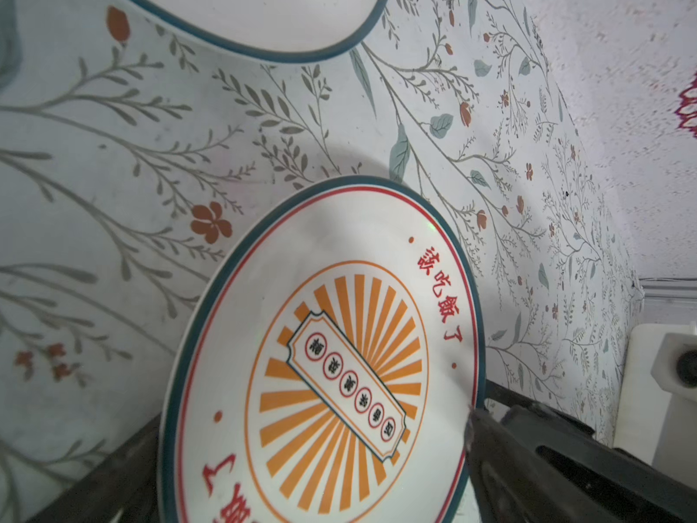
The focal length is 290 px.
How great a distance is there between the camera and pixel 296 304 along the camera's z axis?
4.33 inches

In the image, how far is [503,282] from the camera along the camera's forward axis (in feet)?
0.78

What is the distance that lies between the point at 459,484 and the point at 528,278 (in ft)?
0.55

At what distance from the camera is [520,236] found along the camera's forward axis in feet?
0.85

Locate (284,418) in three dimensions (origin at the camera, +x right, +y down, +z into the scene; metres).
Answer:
(-0.024, 0.055, 0.108)

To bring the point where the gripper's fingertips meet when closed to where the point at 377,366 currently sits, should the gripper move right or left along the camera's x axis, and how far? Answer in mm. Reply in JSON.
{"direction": "right", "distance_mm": 21}

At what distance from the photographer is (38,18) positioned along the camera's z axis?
73 mm

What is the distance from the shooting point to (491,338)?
0.735 ft

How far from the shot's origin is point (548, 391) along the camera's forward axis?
0.29 metres

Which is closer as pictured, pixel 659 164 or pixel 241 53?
pixel 241 53

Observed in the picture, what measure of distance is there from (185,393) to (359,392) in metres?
0.08

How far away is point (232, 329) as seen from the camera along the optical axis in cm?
8.9

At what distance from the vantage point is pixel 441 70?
193 millimetres

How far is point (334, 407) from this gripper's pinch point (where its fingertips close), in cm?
3.3

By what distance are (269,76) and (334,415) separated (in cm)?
13.6

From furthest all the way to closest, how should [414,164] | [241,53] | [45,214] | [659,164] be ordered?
[659,164] → [414,164] → [241,53] → [45,214]

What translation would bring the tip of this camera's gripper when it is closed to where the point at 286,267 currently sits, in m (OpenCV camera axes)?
(-0.015, -0.048, 0.009)

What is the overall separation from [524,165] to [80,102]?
0.993 feet

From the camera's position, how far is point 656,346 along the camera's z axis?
0.50 m

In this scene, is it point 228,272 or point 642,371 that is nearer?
point 228,272

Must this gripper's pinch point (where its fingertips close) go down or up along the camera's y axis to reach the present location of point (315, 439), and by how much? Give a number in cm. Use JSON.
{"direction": "down", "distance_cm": 1.9}

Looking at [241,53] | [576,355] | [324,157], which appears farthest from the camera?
[576,355]

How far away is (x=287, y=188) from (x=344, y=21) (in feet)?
0.28

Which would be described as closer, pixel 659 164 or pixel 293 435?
pixel 293 435

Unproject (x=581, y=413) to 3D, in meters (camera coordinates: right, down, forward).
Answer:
(0.253, 0.155, 0.340)

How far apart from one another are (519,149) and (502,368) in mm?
174

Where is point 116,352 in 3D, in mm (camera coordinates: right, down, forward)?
(-69, 25, 82)
